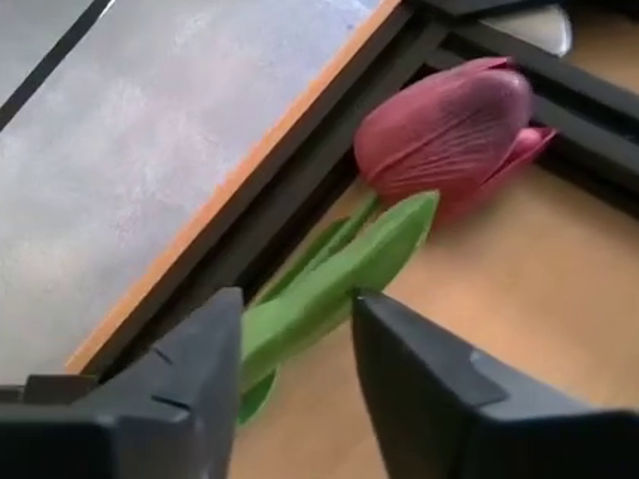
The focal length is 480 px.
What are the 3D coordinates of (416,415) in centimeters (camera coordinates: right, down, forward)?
(1.6, 2.9, 8.4)

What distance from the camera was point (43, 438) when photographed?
0.110ft

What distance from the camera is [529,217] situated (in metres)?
0.154

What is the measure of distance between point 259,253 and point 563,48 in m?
0.108

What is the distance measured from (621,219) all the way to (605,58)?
49mm

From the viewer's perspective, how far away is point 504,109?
5.46 inches

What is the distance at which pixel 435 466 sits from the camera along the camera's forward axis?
76 millimetres

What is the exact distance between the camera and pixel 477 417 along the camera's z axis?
0.064 meters

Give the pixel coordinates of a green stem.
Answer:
[328,289]

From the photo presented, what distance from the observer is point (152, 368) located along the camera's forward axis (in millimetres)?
66

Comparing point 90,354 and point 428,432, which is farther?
point 90,354

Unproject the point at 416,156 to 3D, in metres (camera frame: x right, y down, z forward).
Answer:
(0.027, -0.024, 0.142)

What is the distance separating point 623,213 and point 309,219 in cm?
9.0

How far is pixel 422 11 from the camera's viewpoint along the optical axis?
0.162 m

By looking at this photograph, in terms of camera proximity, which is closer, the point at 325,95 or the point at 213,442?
the point at 213,442

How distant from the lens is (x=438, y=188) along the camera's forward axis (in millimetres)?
143
